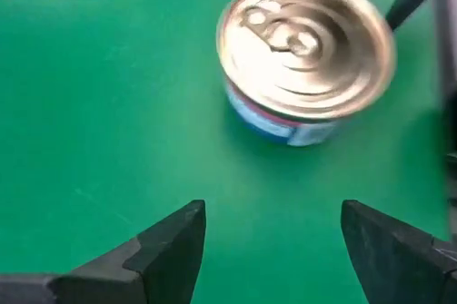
1. What lateral correction lines the TCP up with the tin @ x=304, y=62? Report lengths in m.
Maybe 0.017 meters to the right.
2. in my own camera frame should I move up or down so I'm pointing straight at the tin
Nudge it up.
3. How much reach is still needed along the approach axis to get level with the tin? Report lengths in m.
0.049 meters or so.
